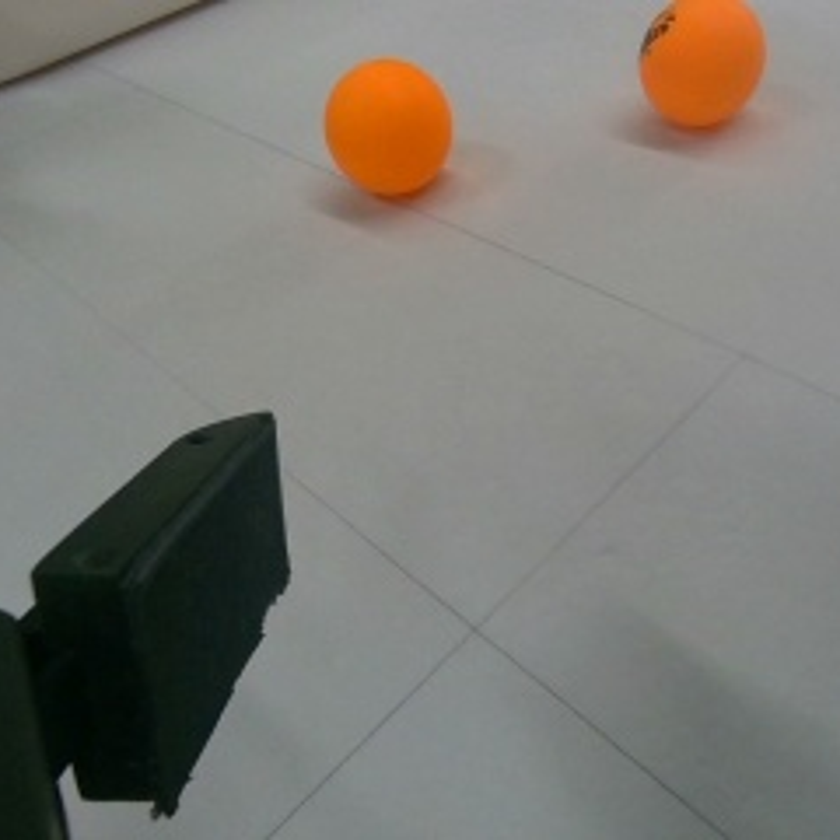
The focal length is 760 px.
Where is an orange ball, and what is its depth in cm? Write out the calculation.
Position in the image: (386, 103)
Opposite edges: (388, 61), (388, 194)
Apparent span = 194 - 61 = 133 px
Real span ≈ 3.8 cm
Depth = focal length × real span / apparent span = 760 × 3.8 / 133 = 21.7 cm
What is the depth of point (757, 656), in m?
0.132
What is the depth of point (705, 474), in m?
0.160
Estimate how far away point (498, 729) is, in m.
0.129
